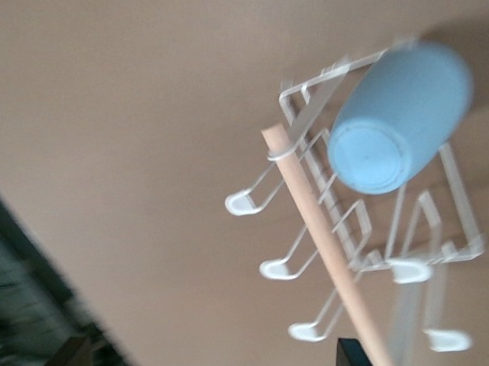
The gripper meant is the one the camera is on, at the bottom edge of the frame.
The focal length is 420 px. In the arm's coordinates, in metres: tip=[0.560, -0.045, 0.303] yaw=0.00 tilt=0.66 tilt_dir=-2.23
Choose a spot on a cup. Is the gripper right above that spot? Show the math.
Cup: at (397, 121)
Spot straight below the gripper: (313, 194)
Gap right in the image: about 0.040 m
Gap up in the image: about 0.050 m
Image right, in the arm's axes = (cos(yaw), sin(yaw)) = (cos(0.00), sin(0.00)) = (1.000, 0.000)
Image up, in the arm's axes = (-sin(yaw), cos(yaw)) = (0.000, 1.000)
Move = gap right * image right + gap up * image up = 0.040 * (1.000, 0.000) + 0.050 * (0.000, 1.000) = (0.040, 0.050) m
Target = tip + move = (0.560, -0.045) + (0.040, 0.050) = (0.600, 0.005) m
Length of the move = sqrt(0.040^2 + 0.050^2) = 0.064 m
Lined up (within 0.02 m)? 0.064 >= 0.02, so no
